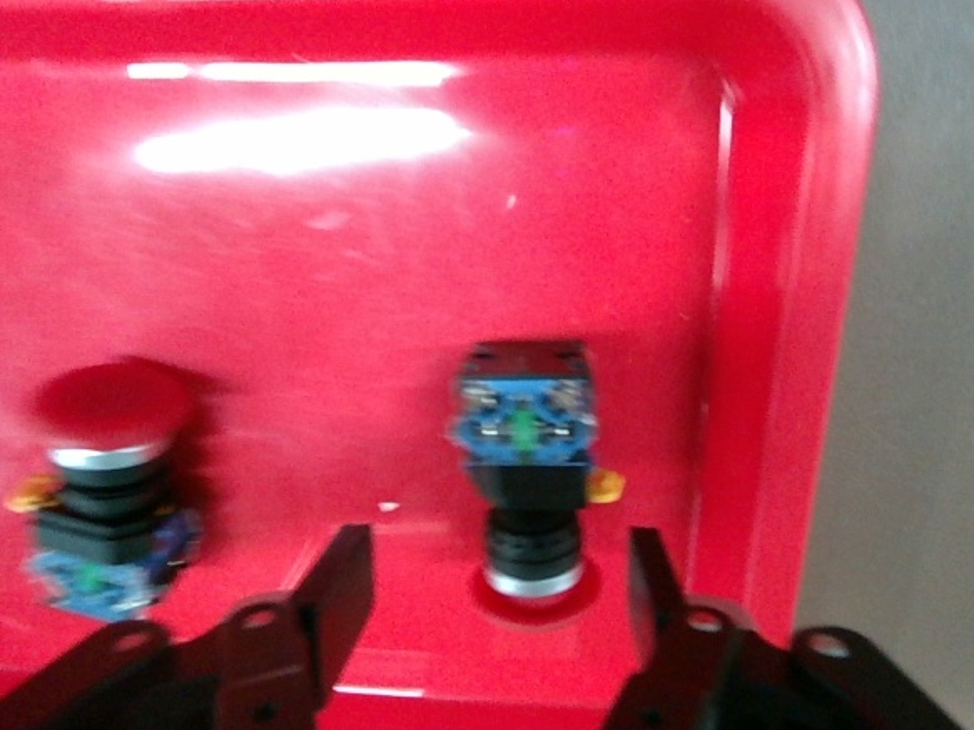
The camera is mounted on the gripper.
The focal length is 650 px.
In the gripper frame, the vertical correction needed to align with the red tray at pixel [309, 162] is four inches up.
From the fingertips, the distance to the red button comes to five inches.
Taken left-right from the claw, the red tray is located two inches to the left.
